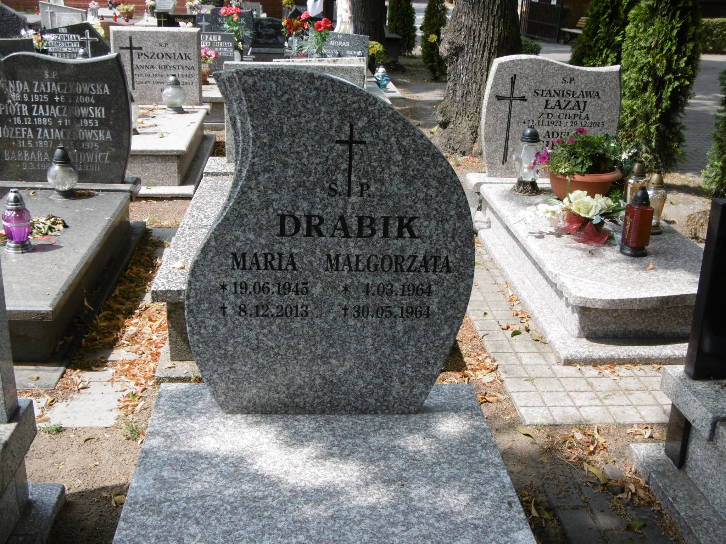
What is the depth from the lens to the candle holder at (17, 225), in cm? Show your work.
Opposite edges: (13, 188), (20, 253)
Physical span across the view ≈ 25.9 cm
Span in the image = √((20 - 13)² + (253 - 188)²) = 65 px
Focal length ≈ 900 px
Distance = focal length × physical span / span in the image = 900 × 25.9 / 65 = 358.6 cm
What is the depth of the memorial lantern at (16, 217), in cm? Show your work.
Opposite edges: (14, 188), (19, 253)
Physical span across the view ≈ 25.8 cm
Span in the image = √((19 - 14)² + (253 - 188)²) = 65 px
Distance = focal length × physical span / span in the image = 900 × 25.8 / 65 = 357.2 cm
